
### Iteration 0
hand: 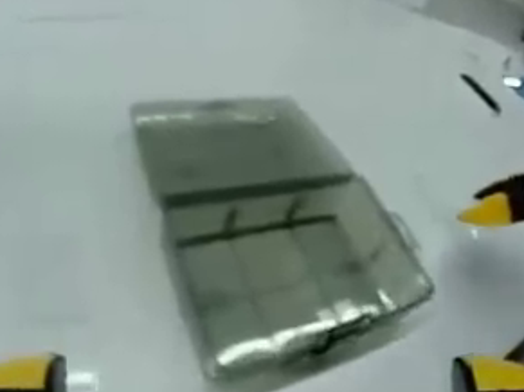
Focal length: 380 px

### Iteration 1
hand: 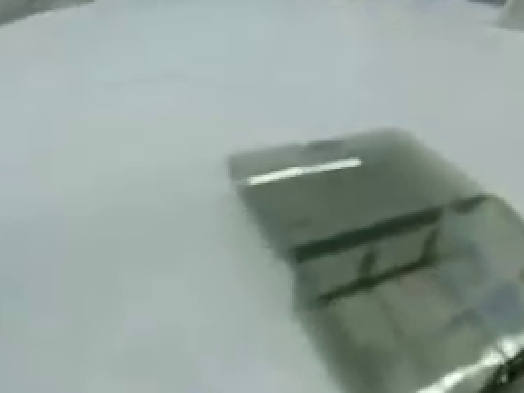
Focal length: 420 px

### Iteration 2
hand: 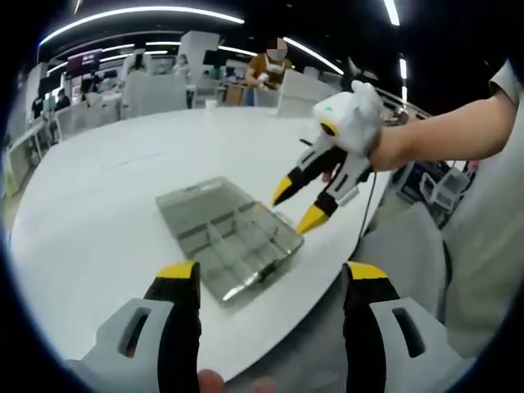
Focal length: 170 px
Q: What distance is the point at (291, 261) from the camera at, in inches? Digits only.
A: 11.0
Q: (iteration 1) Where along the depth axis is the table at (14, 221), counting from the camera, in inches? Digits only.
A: 12.3
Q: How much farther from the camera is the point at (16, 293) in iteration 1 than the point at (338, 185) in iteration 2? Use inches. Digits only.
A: 2.1
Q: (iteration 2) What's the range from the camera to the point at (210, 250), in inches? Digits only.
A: 10.3
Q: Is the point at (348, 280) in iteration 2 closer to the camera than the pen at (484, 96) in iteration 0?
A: Yes.
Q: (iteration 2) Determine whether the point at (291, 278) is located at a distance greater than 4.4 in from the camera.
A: Yes.
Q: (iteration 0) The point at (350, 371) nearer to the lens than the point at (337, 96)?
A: Yes.
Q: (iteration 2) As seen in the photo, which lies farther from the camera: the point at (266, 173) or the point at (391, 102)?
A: point at (391, 102)
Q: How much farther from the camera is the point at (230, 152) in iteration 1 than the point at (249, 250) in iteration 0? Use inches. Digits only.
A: 3.9
